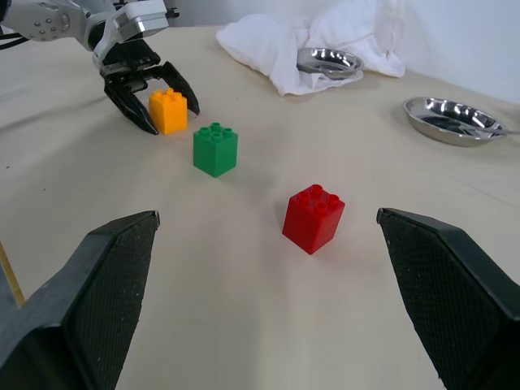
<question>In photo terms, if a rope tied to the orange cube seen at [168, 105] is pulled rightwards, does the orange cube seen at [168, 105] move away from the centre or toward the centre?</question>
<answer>toward the centre</answer>
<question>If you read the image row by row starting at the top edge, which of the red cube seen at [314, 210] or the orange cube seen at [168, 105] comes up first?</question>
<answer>the orange cube</answer>
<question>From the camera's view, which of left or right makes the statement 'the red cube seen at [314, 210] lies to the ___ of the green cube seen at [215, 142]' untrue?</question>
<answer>left</answer>
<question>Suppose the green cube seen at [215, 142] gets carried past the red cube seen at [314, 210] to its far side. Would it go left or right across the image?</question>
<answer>right</answer>
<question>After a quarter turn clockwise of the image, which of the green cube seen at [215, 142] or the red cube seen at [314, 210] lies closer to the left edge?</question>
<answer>the red cube</answer>
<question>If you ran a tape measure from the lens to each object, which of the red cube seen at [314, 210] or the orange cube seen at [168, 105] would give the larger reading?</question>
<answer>the orange cube</answer>
